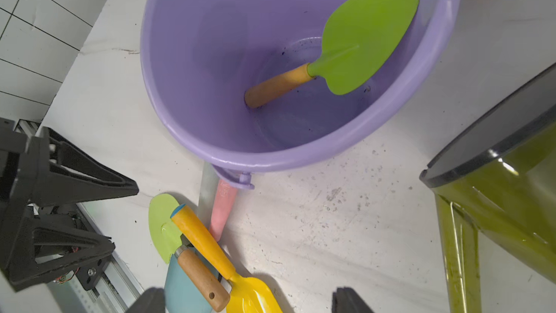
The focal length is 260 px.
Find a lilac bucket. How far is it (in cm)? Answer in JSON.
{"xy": [163, 93], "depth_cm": 19.5}
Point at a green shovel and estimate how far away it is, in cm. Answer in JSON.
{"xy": [364, 38], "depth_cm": 21.2}
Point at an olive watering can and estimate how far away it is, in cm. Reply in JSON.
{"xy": [545, 203], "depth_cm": 16.4}
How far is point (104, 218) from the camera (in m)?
0.435
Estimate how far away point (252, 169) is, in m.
0.155
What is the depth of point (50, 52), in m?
0.549
